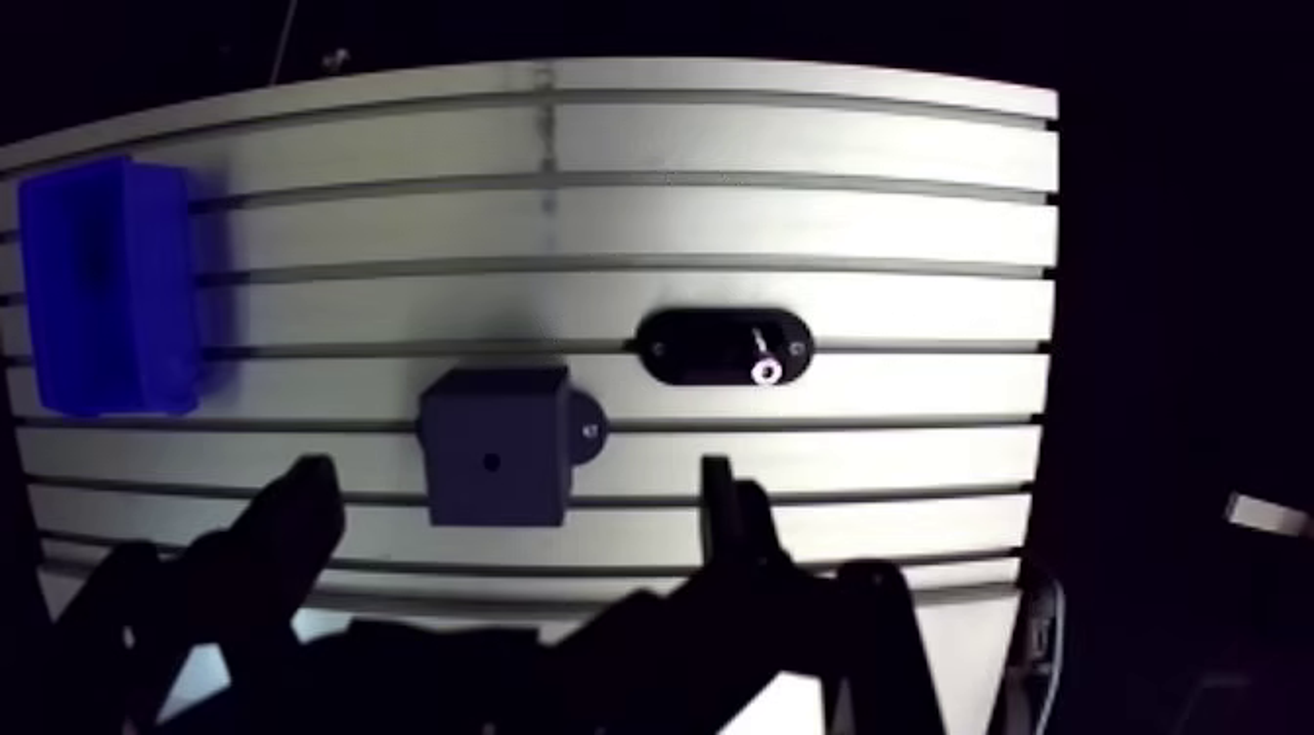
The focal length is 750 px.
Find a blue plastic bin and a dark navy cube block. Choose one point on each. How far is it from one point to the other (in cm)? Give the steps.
Blue plastic bin: at (102, 210), depth ≈ 41.5 cm
Dark navy cube block: at (495, 411), depth ≈ 38.7 cm
Difference in the image plane ≈ 33.5 cm
Depth difference = 41.5 - 38.7 = 2.8 cm
Straight-line distance = √(difference in the image plane² + depth difference²) = √(33.5² + 2.8²) = 33.6 cm
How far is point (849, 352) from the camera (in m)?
0.457
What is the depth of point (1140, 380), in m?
1.393
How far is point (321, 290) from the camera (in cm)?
43.9
